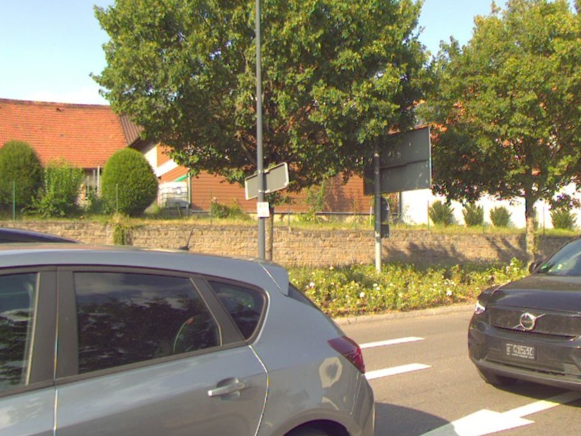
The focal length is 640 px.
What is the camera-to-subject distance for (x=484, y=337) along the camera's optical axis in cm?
601

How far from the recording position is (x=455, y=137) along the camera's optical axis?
19.1 m

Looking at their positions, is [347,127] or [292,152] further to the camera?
[292,152]

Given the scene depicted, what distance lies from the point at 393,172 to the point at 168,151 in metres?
5.67

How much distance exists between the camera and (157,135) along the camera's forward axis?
46.7 ft

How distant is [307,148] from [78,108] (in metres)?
34.5

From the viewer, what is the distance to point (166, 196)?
2636cm

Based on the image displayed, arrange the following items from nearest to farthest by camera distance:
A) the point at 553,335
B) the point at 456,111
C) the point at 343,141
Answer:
the point at 553,335 → the point at 343,141 → the point at 456,111

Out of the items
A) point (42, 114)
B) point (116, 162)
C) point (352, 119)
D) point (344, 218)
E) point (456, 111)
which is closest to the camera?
point (352, 119)

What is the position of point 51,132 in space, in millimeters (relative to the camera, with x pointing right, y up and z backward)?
(-15060, 5175, -40805)

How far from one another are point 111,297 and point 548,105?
17857 mm

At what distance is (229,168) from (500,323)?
8.97 meters

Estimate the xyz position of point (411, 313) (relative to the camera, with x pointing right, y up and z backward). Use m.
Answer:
(2.37, -1.80, -12.40)

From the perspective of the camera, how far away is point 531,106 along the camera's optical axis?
18.3 metres

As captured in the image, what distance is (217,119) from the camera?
15479 mm

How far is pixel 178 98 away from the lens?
41.8ft

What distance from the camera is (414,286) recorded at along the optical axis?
567 inches

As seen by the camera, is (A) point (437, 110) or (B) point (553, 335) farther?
(A) point (437, 110)

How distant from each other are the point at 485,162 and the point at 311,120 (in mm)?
9975

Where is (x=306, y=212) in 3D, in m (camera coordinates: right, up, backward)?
(0.74, 0.25, -28.48)

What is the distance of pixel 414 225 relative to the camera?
29.4 meters

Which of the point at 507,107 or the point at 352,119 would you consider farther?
the point at 507,107

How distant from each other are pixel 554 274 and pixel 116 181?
62.3 feet
